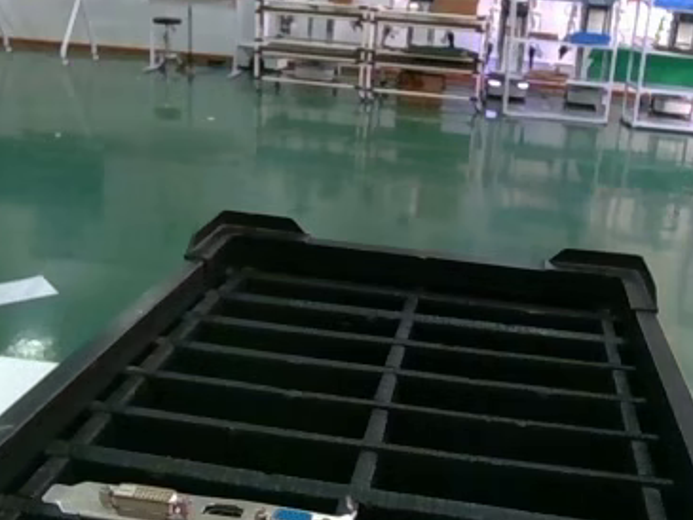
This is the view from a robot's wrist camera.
**Question:** What's the depth of the point at (549, 388) in this frame? [centimetres] Answer in JSON.
**Answer:** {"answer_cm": 45.9}

**Question:** What distance is there between the point at (397, 236) and the point at (682, 69)? [centimetres] Answer in JSON.
**Answer:** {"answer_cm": 345.1}

**Question:** How far does the point at (460, 479) lie from the point of view of this shot? [centimetres] Answer in JSON.
**Answer:** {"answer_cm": 37.0}

**Question:** What is the direct line distance between the point at (378, 484) and the point at (73, 221)? [centimetres] Answer in JSON.
**Answer:** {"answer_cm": 314.9}

**Question:** What's the range from the camera to the point at (73, 221)? [centimetres] Answer in JSON.
**Answer:** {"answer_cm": 327.8}

